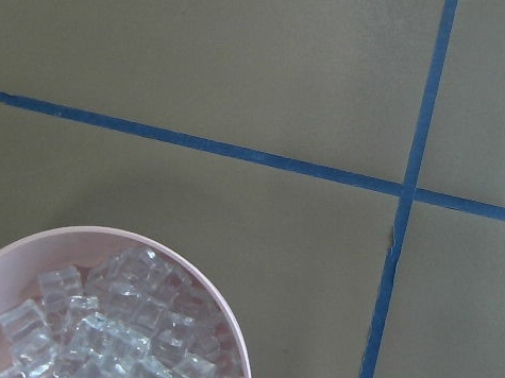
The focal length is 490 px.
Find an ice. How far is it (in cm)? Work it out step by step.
Pixel: (24, 319)
Opposite edges: (15, 307), (28, 333)
Size in the image = sqrt((28 - 15)^2 + (333 - 307)^2) = 29 px
True size ≈ 2.1 cm
Distance = focal length * true size / size in the image = 490 * 2.1 / 29 = 35.5 cm
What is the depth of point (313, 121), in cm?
39.4
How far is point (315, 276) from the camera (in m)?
0.378
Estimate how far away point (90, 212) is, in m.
0.393
